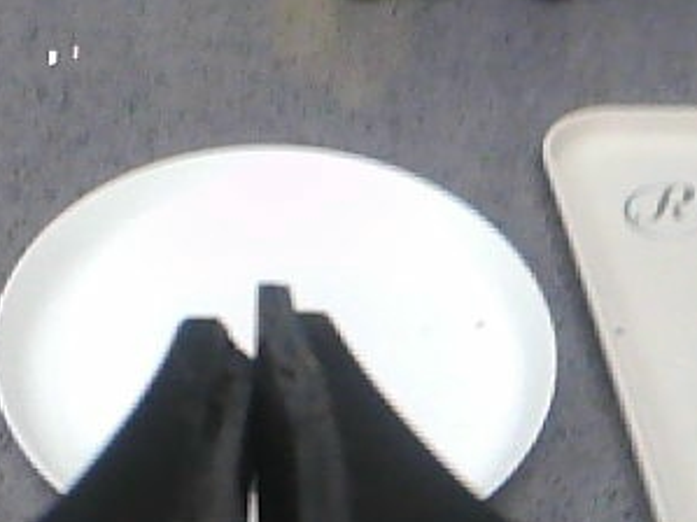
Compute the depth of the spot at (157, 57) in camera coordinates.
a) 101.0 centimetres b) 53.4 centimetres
b
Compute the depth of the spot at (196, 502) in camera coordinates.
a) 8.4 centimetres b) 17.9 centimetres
a
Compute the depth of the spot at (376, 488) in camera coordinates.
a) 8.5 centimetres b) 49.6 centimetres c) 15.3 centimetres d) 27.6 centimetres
a
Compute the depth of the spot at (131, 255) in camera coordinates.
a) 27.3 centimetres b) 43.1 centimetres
b
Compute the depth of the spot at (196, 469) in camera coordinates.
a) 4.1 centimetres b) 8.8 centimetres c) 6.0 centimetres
b
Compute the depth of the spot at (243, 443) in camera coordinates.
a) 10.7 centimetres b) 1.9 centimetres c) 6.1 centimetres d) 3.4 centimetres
a
